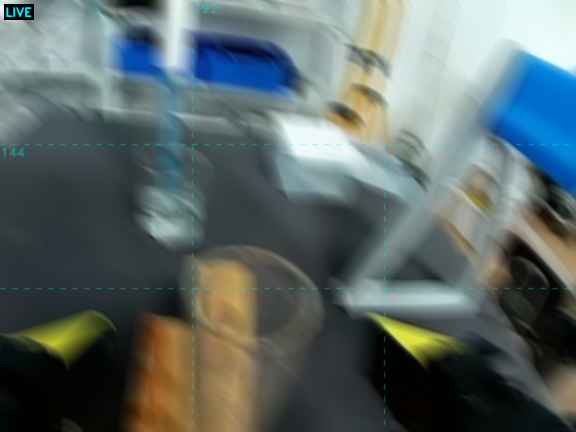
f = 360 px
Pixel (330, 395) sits 26.0 cm from the camera.
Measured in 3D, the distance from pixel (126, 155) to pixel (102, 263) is 22.7 cm.
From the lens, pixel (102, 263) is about 31.1 cm away.
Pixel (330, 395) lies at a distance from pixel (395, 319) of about 11.8 cm.
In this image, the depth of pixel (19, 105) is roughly 148.5 cm.
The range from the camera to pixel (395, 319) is 34.4 cm.
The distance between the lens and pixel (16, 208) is 33.0 cm.
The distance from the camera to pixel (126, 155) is 48.4 cm.
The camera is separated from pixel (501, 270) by 186.2 cm.
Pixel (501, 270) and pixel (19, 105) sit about 287.6 cm from each other.
